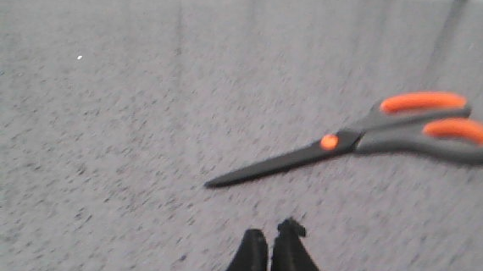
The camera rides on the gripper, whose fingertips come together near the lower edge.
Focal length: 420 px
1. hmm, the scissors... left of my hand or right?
right
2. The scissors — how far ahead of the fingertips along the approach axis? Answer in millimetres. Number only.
169
